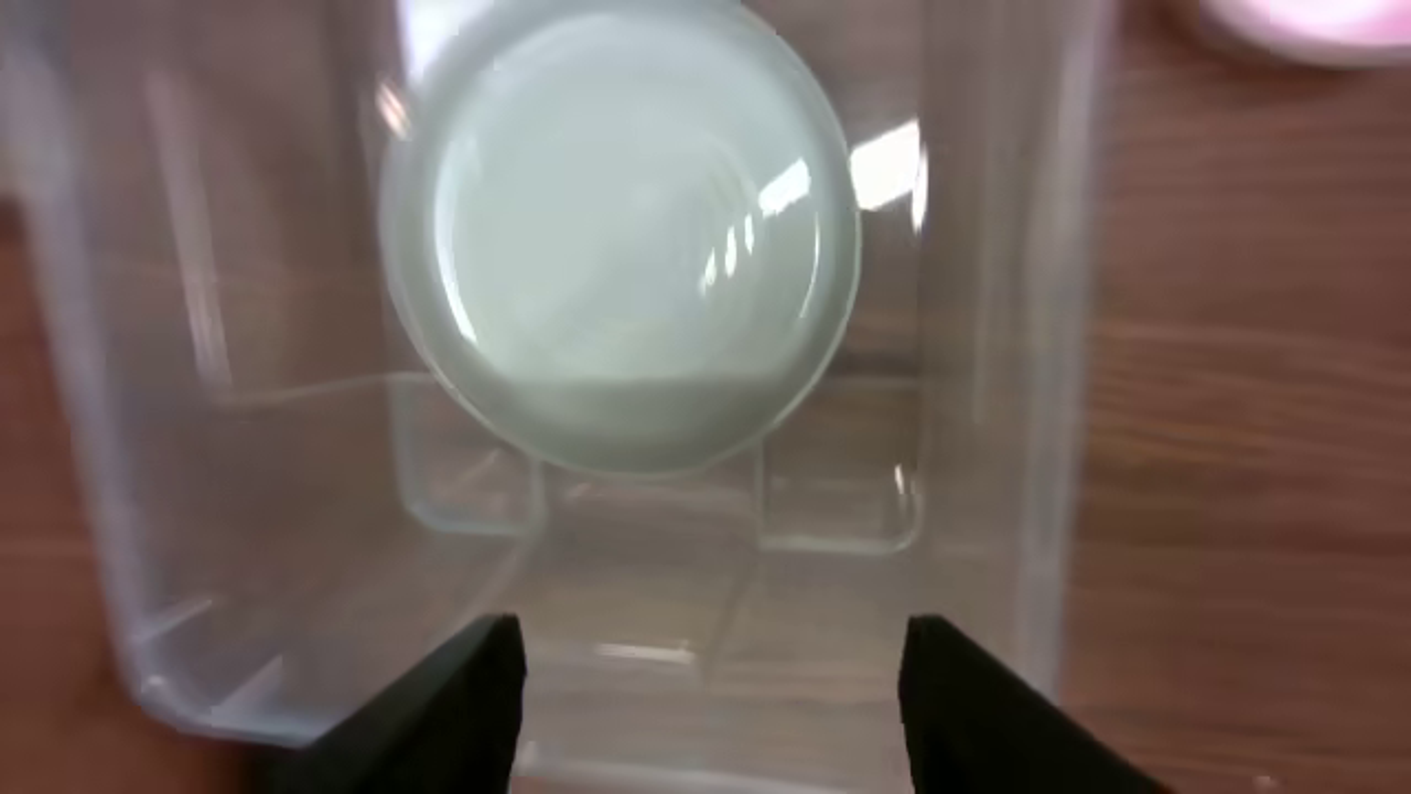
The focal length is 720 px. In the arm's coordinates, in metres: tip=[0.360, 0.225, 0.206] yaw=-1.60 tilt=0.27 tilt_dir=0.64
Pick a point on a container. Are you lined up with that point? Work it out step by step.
Container: pixel (1037, 331)
Where the gripper would land: (786, 373)
Offset right in the image ~ 0.099 m
Offset up in the image ~ 0.018 m
Image right, in the arm's axes = (cos(yaw), sin(yaw)) = (cos(-1.60), sin(-1.60)) = (-0.029, -1.000)
Image up, in the arm's axes = (-sin(yaw), cos(yaw)) = (1.000, -0.029)
Move = offset right * image right + offset up * image up = 0.099 * (-0.029, -1.000) + 0.018 * (1.000, -0.029) = (0.015, -0.100) m
New position = tip + move = (0.360, 0.225) + (0.015, -0.100) = (0.375, 0.125) m
Length of the move = sqrt(0.015**2 + (-0.100)**2) = 0.101 m
Lined up (within 0.02 m)? 0.101 >= 0.02, so no
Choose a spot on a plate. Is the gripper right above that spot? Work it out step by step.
Plate: pixel (618, 243)
Where the gripper would land: (786, 373)
Offset right in the image ~ -0.070 m
Offset up in the image ~ 0.051 m
Image right, in the arm's axes = (cos(yaw), sin(yaw)) = (cos(-1.60), sin(-1.60)) = (-0.029, -1.000)
Image up, in the arm's axes = (-sin(yaw), cos(yaw)) = (1.000, -0.029)
Move = offset right * image right + offset up * image up = -0.070 * (-0.029, -1.000) + 0.051 * (1.000, -0.029) = (0.053, 0.069) m
New position = tip + move = (0.360, 0.225) + (0.053, 0.069) = (0.413, 0.294) m
Length of the move = sqrt(0.053**2 + 0.069**2) = 0.087 m
Lined up (within 0.02 m)? 0.087 >= 0.02, so no
